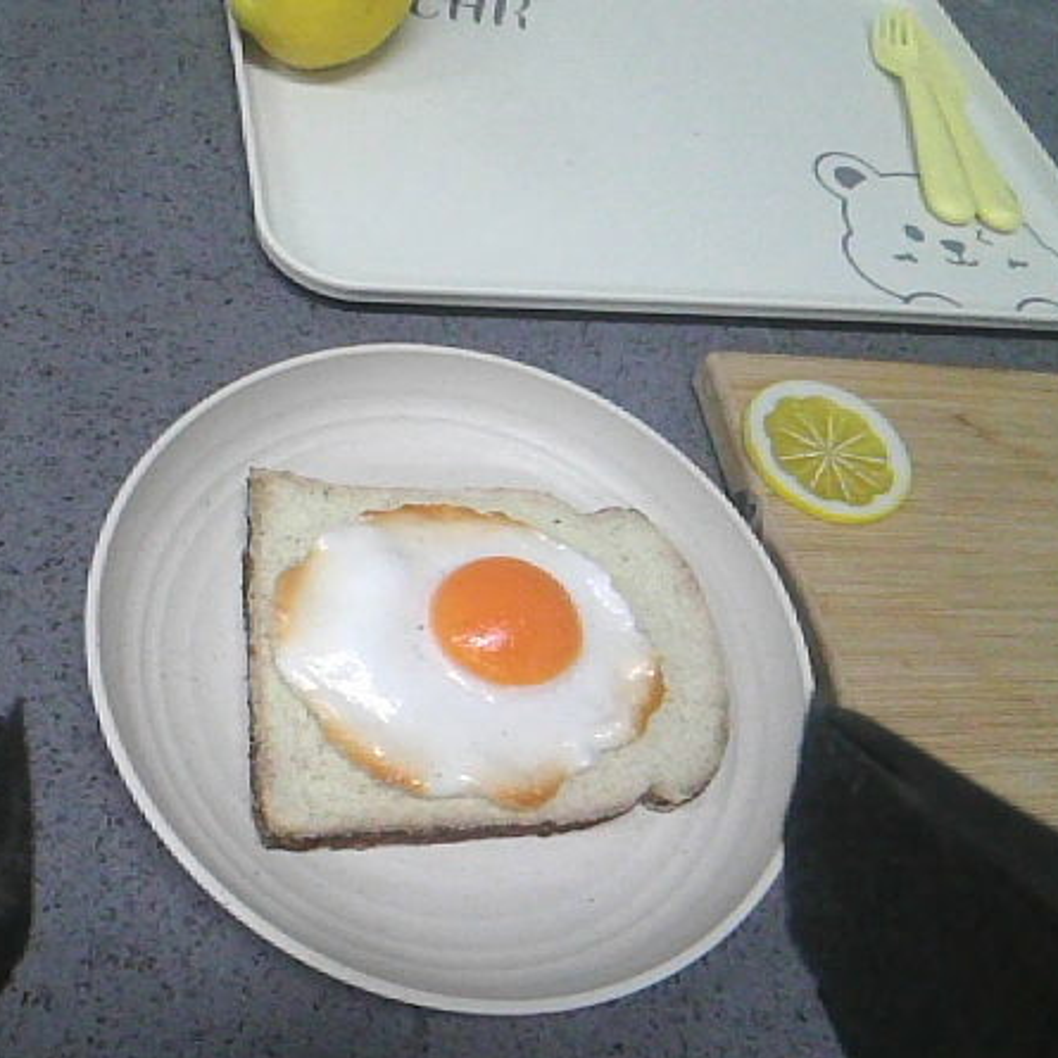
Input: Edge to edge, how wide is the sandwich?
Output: 133 millimetres
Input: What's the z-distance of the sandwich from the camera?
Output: 307 millimetres
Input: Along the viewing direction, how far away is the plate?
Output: 324 millimetres
